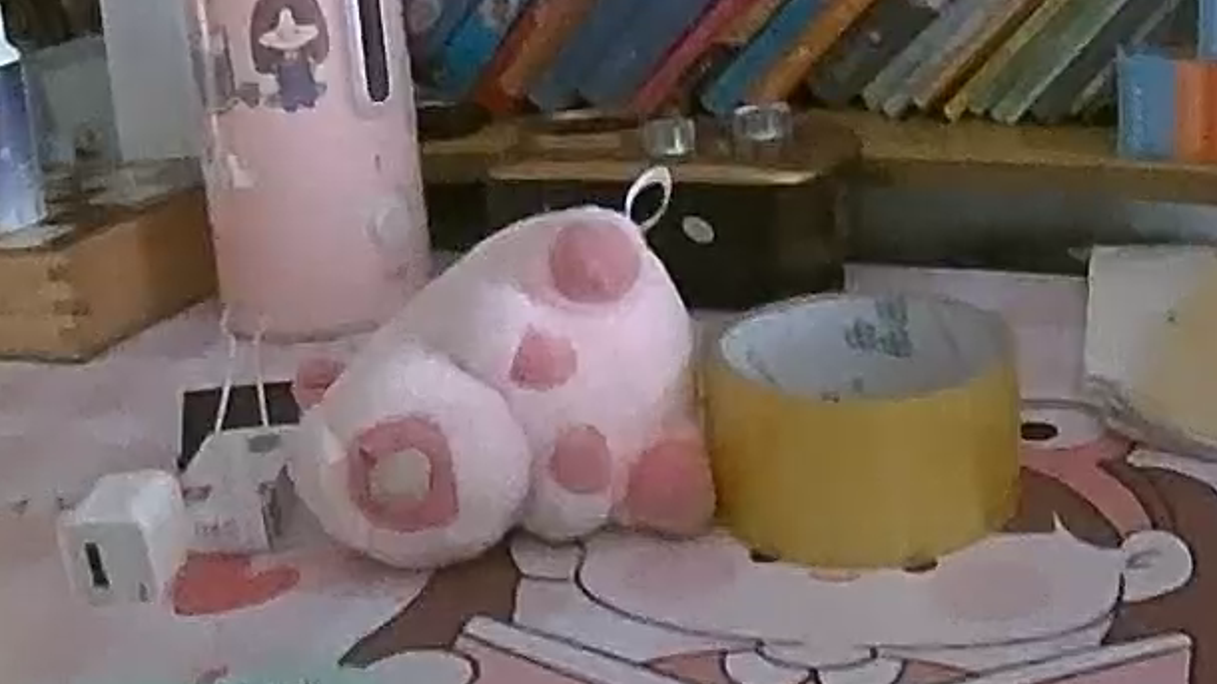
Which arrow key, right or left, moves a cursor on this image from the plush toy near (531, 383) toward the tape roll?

Right.

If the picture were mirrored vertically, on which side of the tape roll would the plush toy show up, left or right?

Left.

